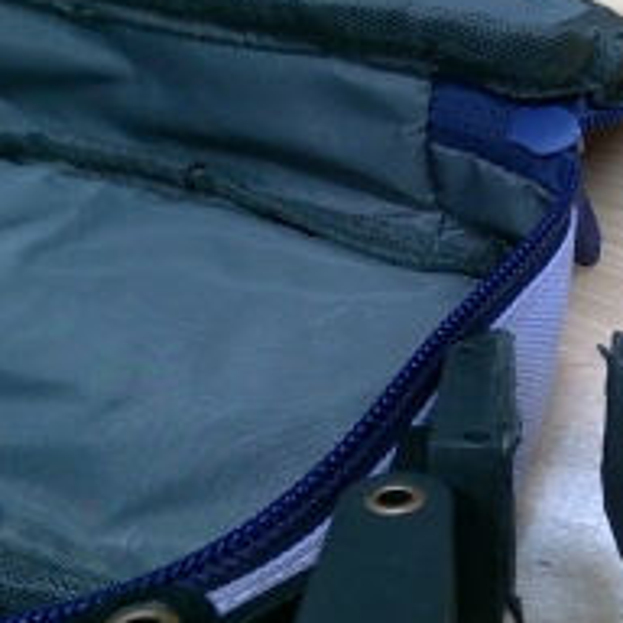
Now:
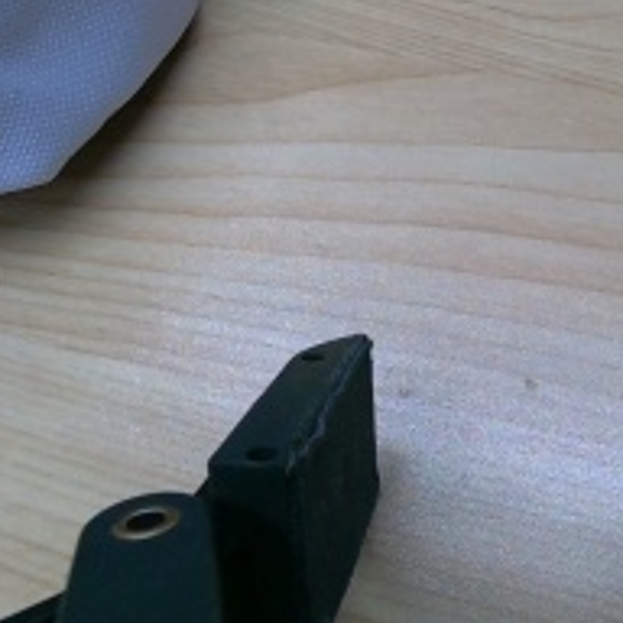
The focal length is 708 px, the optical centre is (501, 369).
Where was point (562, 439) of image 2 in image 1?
out of view
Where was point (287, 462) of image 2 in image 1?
on the gripper
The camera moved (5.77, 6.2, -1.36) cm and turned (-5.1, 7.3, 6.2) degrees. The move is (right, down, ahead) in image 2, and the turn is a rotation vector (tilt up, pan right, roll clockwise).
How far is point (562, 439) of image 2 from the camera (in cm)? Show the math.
In image 1: out of view, so can't triangulate
Estimated depth ≈ 11.1 cm
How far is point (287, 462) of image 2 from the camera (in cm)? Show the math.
In image 1: it moves with the camera, so can't triangulate
Estimated depth ≈ 6.4 cm
